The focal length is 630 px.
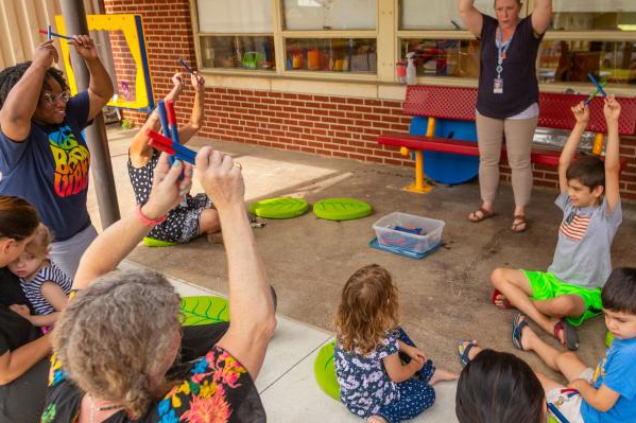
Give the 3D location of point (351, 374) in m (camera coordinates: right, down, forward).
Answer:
(0.14, 0.66, 2.47)

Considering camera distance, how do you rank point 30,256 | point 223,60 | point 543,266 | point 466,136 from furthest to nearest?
point 223,60
point 466,136
point 543,266
point 30,256

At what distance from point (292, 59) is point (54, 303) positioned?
5.20m

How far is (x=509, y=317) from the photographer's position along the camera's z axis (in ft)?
11.1

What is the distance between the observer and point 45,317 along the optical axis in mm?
2547

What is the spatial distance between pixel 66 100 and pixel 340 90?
4002 mm

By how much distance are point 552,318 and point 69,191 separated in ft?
8.22

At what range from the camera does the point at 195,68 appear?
8.34 m

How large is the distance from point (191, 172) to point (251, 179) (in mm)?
4707

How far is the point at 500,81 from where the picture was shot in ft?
15.1

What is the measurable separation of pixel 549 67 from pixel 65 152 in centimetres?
408

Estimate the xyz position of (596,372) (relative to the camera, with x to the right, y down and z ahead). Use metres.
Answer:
(1.08, 0.62, 2.33)

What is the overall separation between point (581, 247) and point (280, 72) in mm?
4891

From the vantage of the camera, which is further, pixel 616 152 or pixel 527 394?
pixel 616 152

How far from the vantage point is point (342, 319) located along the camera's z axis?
2.41m

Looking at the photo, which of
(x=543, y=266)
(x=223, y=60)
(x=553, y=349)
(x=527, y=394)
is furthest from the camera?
(x=223, y=60)

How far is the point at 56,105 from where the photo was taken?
3.02 meters

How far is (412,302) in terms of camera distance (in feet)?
11.8

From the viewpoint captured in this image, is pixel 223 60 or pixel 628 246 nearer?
pixel 628 246

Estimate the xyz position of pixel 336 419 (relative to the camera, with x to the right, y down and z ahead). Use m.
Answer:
(0.08, 0.88, 2.59)

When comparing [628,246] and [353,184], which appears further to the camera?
[353,184]

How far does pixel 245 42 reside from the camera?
7.79m

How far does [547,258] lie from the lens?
4.15 meters
